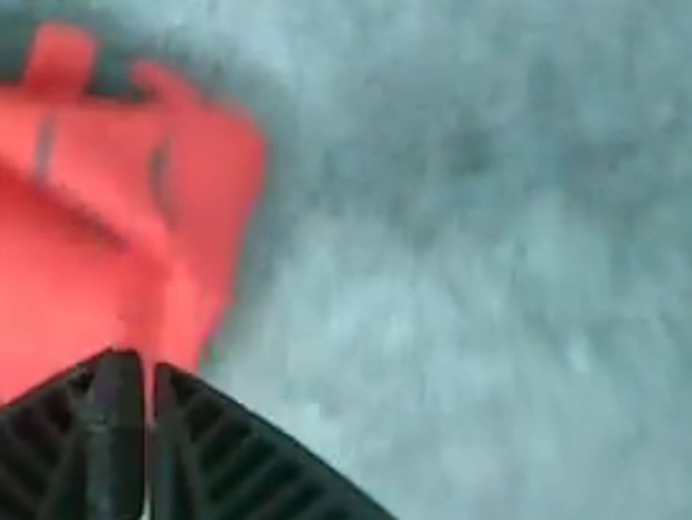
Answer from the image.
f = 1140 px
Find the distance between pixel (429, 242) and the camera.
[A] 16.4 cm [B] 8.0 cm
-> A
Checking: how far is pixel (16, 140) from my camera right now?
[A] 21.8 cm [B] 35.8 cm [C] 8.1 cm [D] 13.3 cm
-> D
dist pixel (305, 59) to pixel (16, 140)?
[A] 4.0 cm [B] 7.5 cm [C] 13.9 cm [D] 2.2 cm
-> A
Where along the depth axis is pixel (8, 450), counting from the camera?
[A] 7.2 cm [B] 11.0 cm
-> B
